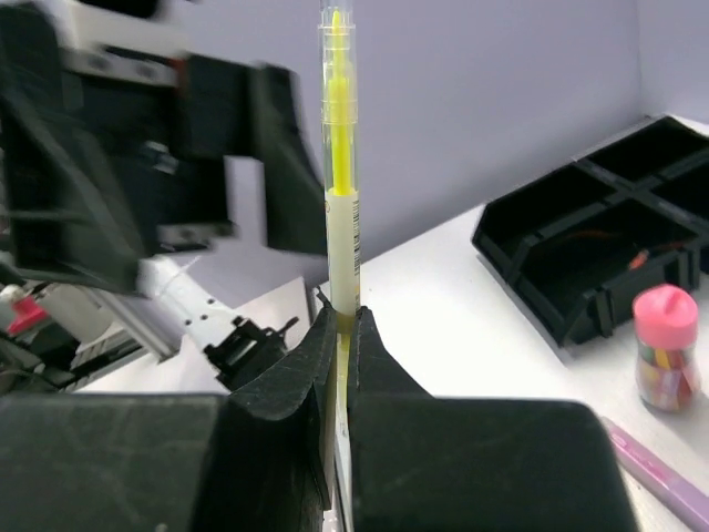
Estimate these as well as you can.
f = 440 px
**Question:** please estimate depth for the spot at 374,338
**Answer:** Depth: 0.113 metres.

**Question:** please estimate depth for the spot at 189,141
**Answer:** Depth: 0.215 metres.

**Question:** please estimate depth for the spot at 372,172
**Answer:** Depth: 0.758 metres.

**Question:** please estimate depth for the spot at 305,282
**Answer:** Depth: 0.834 metres.

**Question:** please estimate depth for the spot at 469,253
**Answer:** Depth: 0.689 metres.

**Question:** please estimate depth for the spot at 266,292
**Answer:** Depth: 0.838 metres.

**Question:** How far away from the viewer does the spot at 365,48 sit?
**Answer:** Looks like 0.656 metres.

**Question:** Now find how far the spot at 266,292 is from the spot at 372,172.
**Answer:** It's about 0.305 metres.

